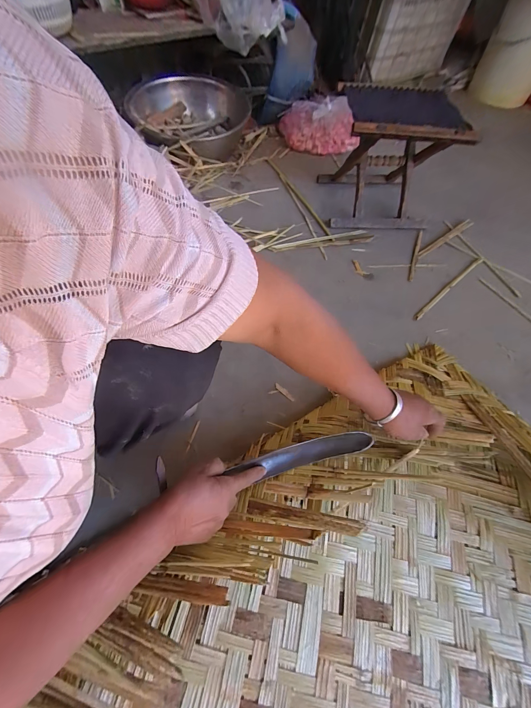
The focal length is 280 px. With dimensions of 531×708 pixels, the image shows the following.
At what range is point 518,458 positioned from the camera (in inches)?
16.17

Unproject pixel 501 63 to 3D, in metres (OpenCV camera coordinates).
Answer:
(0.865, -1.065, 1.042)

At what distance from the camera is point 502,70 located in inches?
41.32

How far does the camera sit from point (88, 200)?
0.365 ft

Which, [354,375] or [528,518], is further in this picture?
[528,518]

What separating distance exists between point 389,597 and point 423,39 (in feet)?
5.595

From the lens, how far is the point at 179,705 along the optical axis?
0.355m

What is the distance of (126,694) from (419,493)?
47.9 centimetres

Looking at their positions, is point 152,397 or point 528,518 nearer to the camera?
point 152,397

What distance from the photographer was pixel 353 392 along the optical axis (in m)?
0.345

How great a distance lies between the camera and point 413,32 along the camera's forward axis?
100.9 cm

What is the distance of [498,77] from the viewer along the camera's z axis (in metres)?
1.088

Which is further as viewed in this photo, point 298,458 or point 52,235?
point 298,458

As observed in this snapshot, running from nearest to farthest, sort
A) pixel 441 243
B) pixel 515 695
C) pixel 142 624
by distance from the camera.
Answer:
pixel 142 624 < pixel 515 695 < pixel 441 243

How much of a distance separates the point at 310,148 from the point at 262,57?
276mm

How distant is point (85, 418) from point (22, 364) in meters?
0.055

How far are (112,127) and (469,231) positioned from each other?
102.9cm

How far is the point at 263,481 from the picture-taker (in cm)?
43.7

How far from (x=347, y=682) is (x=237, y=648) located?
15.1 cm

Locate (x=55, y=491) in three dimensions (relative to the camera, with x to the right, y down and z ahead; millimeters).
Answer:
(-150, 98, 203)

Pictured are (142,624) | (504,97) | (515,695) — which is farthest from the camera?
(504,97)

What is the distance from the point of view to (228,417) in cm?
53.7

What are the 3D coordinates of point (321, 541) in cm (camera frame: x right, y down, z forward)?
(8.8, 29.6, 44.8)
